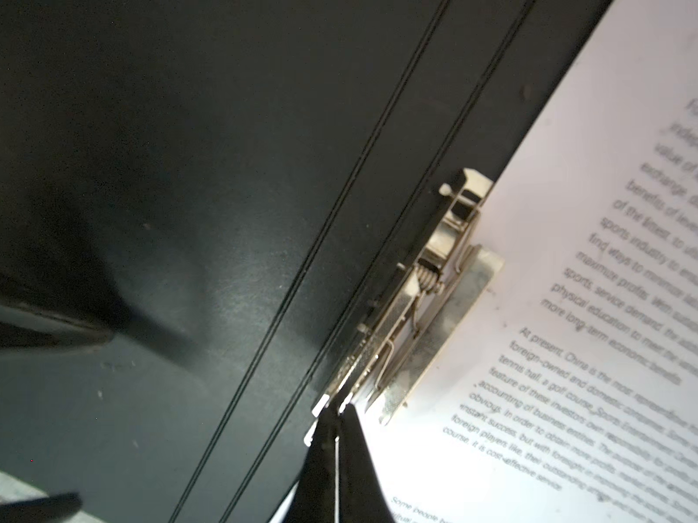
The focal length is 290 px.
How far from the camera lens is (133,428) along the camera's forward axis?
0.119m

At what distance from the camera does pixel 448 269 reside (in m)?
0.092

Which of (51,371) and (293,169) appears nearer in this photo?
(293,169)

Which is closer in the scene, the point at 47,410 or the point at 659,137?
the point at 659,137

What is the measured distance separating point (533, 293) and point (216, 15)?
12.3 centimetres

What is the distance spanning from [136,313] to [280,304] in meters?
0.054

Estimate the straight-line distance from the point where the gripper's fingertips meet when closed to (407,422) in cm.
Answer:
3.4

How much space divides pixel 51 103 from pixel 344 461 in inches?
5.11

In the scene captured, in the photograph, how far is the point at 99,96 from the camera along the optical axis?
0.278 ft

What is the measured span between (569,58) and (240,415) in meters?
0.154

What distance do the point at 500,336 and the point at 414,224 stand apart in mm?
47

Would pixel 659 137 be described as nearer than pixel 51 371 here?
Yes

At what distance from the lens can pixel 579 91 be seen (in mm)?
83

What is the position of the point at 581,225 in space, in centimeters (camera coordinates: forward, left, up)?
(9.2, -7.0, 1.0)

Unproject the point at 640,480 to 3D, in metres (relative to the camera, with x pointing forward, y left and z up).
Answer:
(0.119, -0.110, -0.077)

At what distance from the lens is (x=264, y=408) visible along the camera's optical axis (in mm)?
114

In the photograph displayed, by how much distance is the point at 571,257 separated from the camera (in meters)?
0.095

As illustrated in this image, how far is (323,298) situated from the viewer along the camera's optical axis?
0.102 meters

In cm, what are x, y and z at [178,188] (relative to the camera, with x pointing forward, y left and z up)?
(9.2, 5.6, 2.2)

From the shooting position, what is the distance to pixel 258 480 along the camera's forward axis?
0.124 m

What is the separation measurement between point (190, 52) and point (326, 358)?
0.101 meters

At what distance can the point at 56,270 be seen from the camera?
10.0 cm

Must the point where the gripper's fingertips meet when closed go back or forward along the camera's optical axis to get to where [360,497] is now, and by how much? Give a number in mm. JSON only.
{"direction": "back", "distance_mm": 34}

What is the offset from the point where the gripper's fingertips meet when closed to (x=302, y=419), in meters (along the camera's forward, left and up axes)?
(0.020, 0.012, -0.009)

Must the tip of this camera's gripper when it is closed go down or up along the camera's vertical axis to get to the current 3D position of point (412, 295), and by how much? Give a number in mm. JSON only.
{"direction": "up", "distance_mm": 39}
